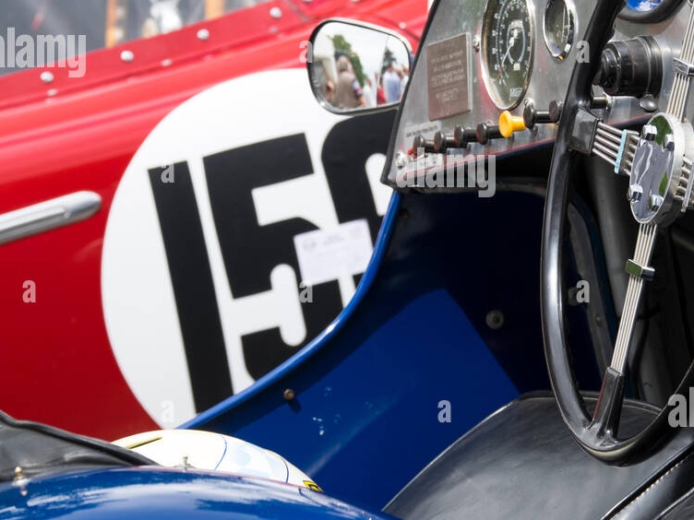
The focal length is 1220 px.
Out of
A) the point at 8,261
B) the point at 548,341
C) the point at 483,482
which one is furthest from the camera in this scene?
the point at 8,261

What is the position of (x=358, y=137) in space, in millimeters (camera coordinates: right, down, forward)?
(26, -279, 2776)

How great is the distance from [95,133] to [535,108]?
125cm

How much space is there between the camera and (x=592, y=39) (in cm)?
160

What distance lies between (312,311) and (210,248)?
0.27 metres

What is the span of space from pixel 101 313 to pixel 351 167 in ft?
2.11

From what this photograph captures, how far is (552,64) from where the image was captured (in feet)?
6.11

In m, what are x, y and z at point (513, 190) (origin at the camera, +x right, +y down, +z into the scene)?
(0.31, -0.13, 2.27)

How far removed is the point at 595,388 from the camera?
2263 millimetres

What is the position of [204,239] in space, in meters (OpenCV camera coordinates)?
(-0.32, -0.05, 2.75)

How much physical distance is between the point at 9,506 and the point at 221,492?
0.67 feet

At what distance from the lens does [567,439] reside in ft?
6.77

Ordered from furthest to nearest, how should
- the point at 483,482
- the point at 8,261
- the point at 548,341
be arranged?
the point at 8,261 → the point at 483,482 → the point at 548,341

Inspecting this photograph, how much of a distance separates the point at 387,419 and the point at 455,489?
0.66 feet

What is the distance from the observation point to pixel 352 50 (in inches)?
103

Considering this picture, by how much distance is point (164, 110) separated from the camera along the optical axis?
2.85 m

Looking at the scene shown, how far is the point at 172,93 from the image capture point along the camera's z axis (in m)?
2.87

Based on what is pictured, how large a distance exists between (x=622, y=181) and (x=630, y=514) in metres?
0.60

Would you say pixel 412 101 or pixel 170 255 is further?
pixel 170 255

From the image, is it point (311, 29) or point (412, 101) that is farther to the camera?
point (311, 29)

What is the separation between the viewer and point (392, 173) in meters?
2.25

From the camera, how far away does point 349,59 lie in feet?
8.63

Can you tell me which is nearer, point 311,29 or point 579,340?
point 579,340
